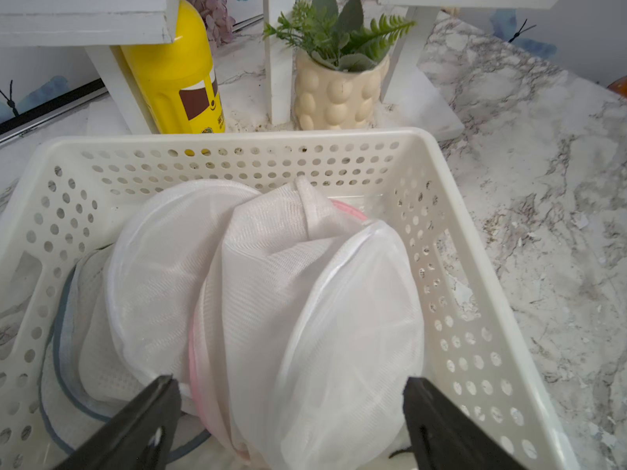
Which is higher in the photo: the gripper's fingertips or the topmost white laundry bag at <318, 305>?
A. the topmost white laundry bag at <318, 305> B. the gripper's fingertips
A. the topmost white laundry bag at <318, 305>
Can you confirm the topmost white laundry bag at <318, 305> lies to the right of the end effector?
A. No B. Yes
B. Yes
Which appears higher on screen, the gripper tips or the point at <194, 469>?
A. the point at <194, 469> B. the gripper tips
B. the gripper tips
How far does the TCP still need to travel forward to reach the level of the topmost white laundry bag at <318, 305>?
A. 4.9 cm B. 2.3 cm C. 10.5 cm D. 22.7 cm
A. 4.9 cm
